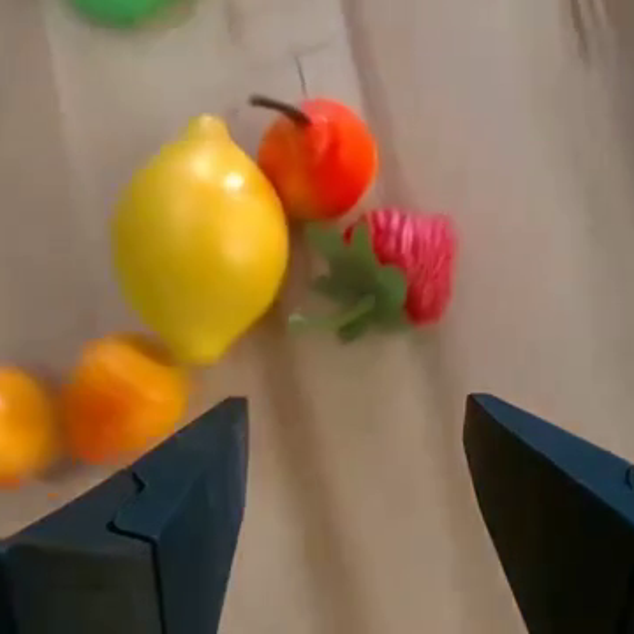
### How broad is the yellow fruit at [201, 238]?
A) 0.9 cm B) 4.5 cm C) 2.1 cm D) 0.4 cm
B

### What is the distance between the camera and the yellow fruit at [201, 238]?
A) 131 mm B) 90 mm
A

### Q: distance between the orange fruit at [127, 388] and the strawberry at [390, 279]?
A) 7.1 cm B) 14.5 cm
A

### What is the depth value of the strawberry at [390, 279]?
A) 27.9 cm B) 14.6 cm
B

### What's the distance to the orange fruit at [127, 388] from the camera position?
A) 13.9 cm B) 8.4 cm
A

